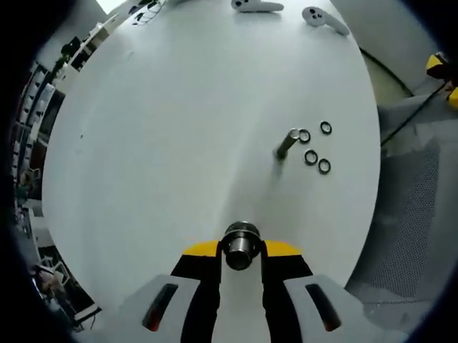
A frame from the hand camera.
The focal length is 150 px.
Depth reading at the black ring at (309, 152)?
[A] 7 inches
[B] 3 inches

[A] 7 inches

